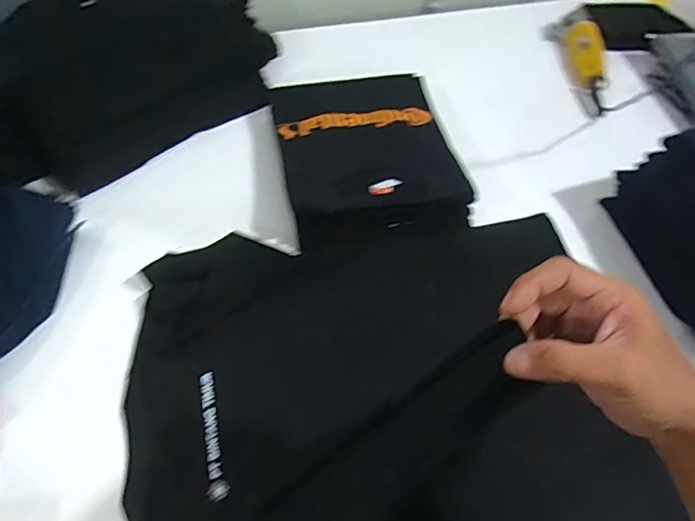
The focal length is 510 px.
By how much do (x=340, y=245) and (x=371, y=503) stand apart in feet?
1.225

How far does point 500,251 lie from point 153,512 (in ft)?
2.021

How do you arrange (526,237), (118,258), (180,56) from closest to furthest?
(118,258)
(526,237)
(180,56)

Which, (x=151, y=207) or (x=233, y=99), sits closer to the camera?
(x=151, y=207)

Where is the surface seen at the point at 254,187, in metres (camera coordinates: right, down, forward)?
(-0.156, -0.123, 0.852)

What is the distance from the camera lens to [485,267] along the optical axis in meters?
0.831

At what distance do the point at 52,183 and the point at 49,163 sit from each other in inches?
1.50

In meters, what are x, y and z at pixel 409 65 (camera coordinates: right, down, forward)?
(0.161, -0.507, 1.323)

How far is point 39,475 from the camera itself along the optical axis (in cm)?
59.6

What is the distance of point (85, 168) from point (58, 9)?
0.987 ft

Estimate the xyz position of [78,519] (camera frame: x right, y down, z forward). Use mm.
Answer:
(-303, 292, 572)

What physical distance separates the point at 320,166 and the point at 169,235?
0.860ft

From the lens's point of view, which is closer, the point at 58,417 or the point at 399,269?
the point at 58,417

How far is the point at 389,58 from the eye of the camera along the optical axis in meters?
1.309

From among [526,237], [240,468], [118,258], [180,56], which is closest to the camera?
[240,468]

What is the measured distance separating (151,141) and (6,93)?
23.4cm

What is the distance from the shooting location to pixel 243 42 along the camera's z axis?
1040 mm

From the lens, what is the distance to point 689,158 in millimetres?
750

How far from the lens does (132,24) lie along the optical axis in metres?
0.968

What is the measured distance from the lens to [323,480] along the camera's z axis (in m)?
0.611

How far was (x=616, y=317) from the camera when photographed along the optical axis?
30.8 cm

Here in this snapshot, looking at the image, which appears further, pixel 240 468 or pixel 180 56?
pixel 180 56

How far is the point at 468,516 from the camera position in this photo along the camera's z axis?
1.917ft
